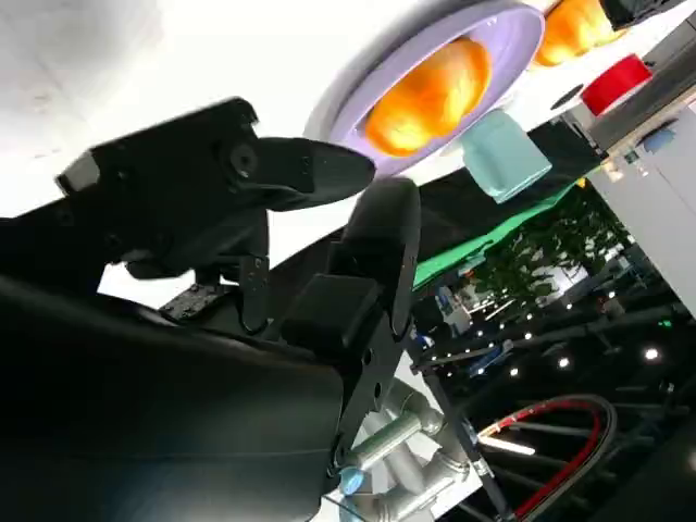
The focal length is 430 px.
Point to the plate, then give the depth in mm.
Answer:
(510, 33), 314 mm

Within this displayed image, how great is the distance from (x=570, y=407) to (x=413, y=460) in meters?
4.028

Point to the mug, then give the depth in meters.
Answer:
(501,154), 0.505 meters

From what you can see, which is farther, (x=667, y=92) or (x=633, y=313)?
(x=633, y=313)

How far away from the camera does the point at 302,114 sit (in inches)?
10.99

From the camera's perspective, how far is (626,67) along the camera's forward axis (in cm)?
66.2

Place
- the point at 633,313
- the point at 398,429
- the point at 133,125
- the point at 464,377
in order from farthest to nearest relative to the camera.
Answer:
the point at 464,377 > the point at 633,313 > the point at 398,429 > the point at 133,125

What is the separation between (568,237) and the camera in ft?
14.111

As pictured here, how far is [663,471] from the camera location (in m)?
3.437

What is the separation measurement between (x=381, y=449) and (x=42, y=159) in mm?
1342

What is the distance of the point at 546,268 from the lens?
4500 millimetres

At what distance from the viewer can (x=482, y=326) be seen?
201.88 inches

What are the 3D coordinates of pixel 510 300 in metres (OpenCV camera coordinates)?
(1.798, 0.393, 4.720)

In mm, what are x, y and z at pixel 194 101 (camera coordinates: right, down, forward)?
(-77, -82, 213)

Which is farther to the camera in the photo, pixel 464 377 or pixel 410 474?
pixel 464 377

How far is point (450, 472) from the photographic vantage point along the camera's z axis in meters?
1.644

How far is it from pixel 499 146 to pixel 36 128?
462 mm

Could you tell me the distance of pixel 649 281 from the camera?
4311mm

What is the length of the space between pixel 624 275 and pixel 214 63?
511.3cm
